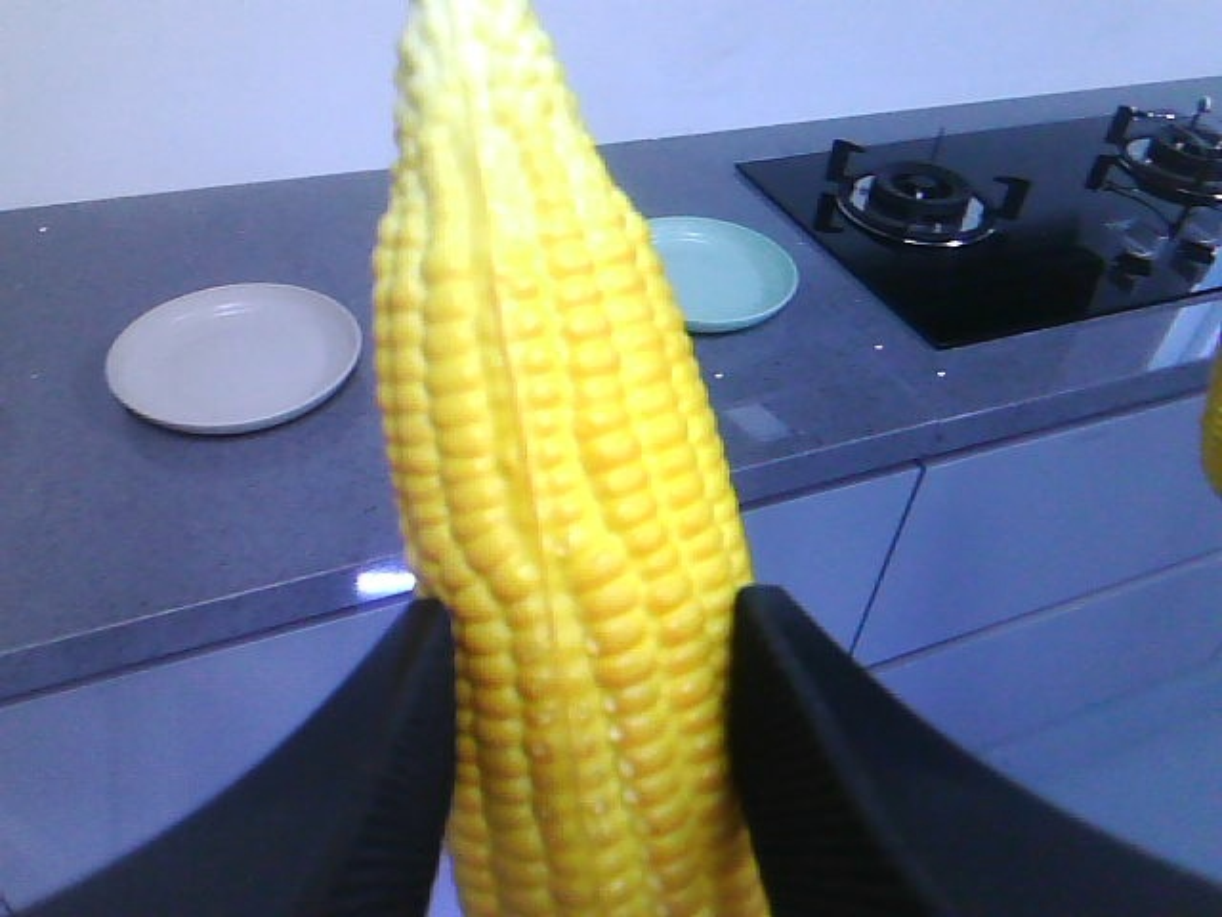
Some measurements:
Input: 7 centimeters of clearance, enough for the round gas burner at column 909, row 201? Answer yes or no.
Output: no
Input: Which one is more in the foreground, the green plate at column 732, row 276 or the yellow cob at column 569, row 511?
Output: yellow cob
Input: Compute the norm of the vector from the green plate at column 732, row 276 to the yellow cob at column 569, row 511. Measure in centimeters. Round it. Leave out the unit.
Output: 87
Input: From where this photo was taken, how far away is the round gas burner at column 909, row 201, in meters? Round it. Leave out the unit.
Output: 1.02
